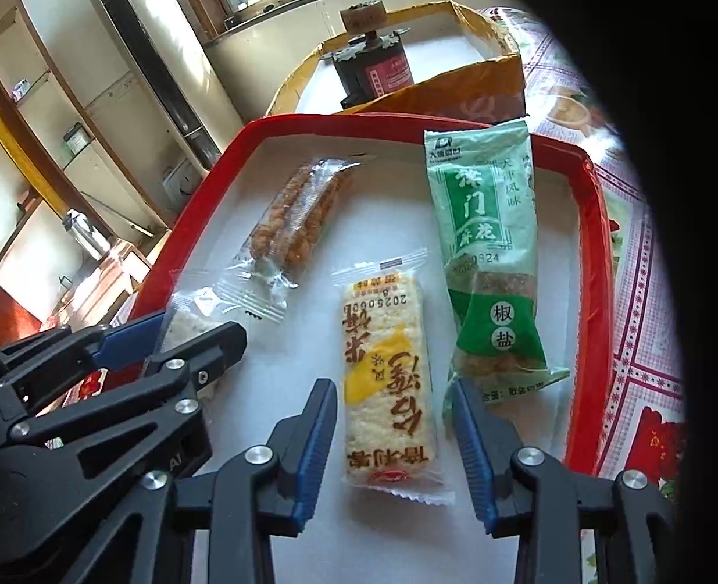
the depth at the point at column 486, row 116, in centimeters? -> around 19.2 cm
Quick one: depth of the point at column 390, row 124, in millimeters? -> around 173 mm
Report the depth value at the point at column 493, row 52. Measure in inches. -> around 9.0 in
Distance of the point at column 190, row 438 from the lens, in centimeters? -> around 8.6 cm
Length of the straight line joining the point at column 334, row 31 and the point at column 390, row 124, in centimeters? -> around 135.4 cm
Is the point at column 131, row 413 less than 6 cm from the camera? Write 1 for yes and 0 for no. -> 0
